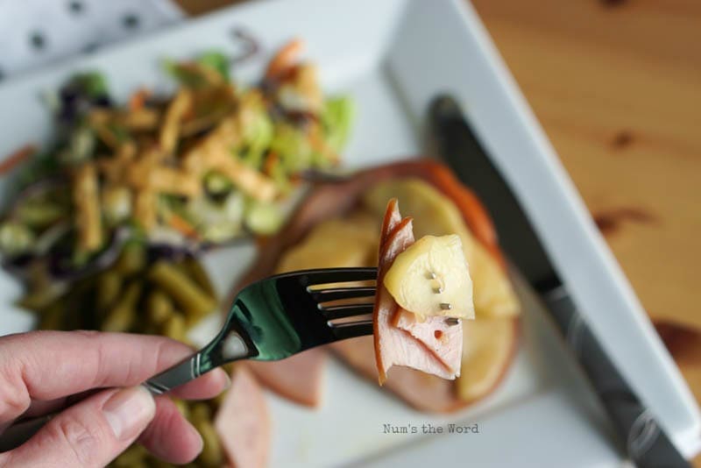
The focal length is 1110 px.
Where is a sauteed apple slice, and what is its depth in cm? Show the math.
Location: (432, 279)
Edge pixels: (397, 257), (474, 309)
Size in pixels = √((474 − 397)² + (309 − 257)²) = 93 px
True size ≈ 2.8 cm
Distance from the camera = focal length × true size ÷ size in pixels = 1110 × 2.8 ÷ 93 = 33.4 cm
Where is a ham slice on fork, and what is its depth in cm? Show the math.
Location: (402, 323)
Edge pixels: (390, 201), (427, 372)
Size in pixels = √((427 − 390)² + (372 − 201)²) = 175 px
True size ≈ 5.3 cm
Distance from the camera = focal length × true size ÷ size in pixels = 1110 × 5.3 ÷ 175 = 33.6 cm
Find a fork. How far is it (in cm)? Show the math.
Location: (282, 321)
Edge pixels: (142, 384), (375, 279)
Size in pixels = √((375 − 142)² + (384 − 279)²) = 256 px
True size ≈ 8.5 cm
Distance from the camera = focal length × true size ÷ size in pixels = 1110 × 8.5 ÷ 256 = 36.9 cm
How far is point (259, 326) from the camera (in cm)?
37.0
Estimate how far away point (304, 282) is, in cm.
35.9
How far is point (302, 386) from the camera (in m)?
0.547
